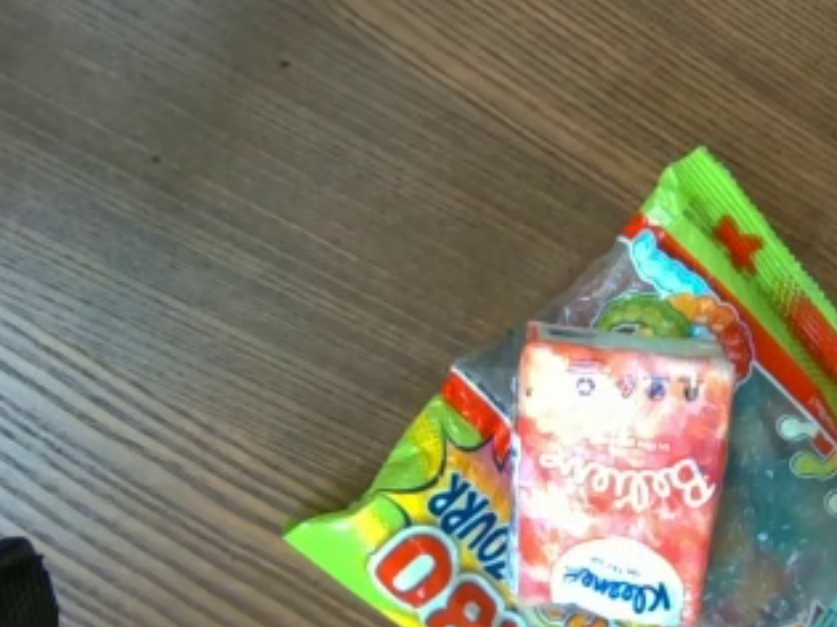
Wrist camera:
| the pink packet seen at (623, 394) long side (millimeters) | 73 |
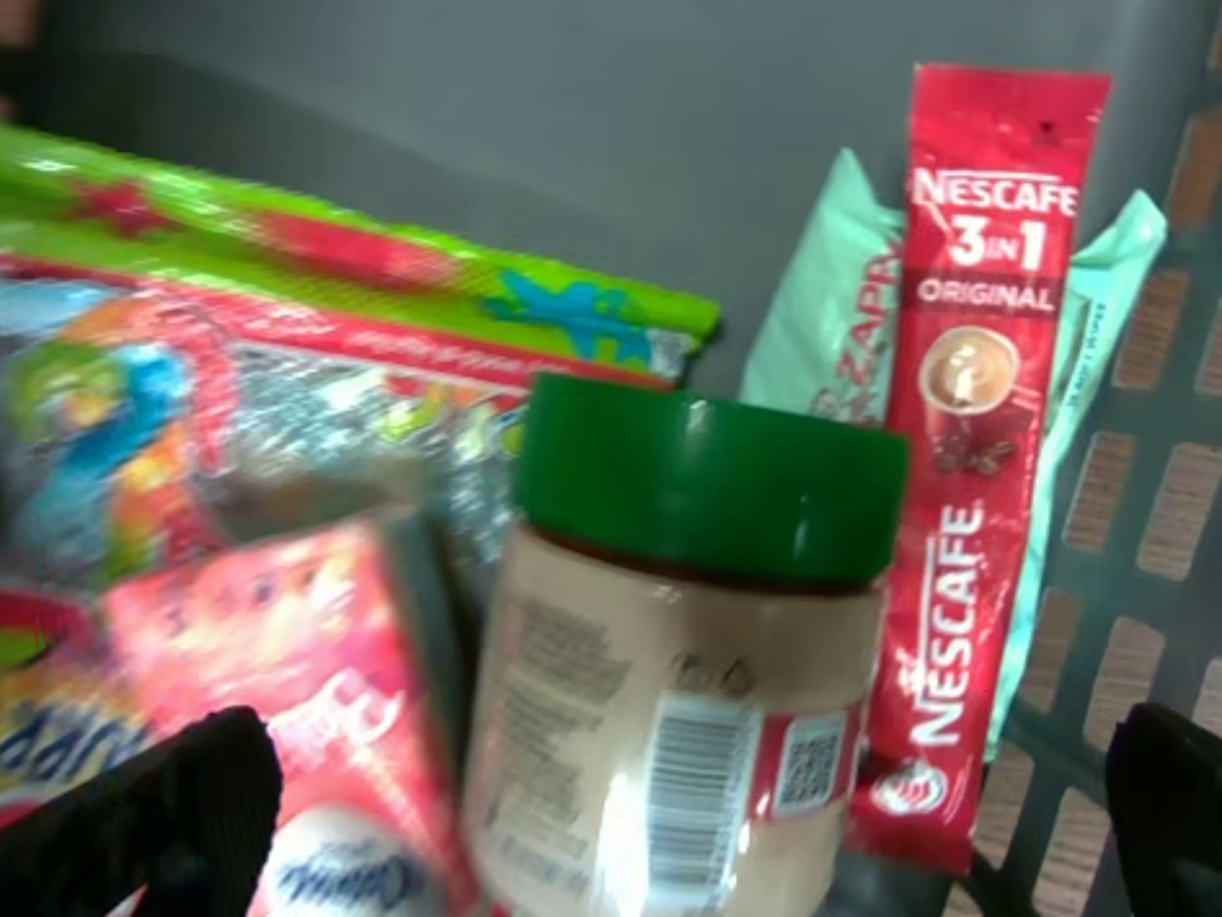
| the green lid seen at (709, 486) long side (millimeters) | 61 |
